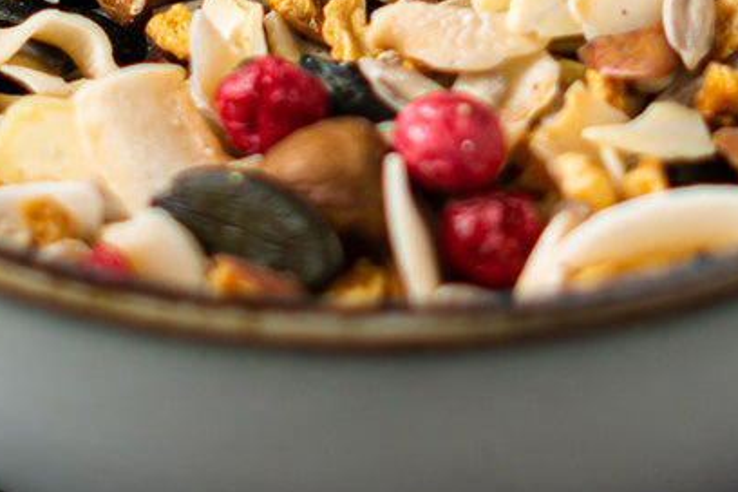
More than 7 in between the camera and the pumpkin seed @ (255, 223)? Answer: Yes.
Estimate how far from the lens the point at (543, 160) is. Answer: 30.7 cm or so.
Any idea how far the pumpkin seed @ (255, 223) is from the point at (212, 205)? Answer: Roughly 0.4 cm in a straight line.
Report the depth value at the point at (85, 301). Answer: Maybe 27.0 cm.
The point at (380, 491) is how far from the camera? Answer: 28.0 cm.
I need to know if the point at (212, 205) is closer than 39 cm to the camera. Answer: Yes.
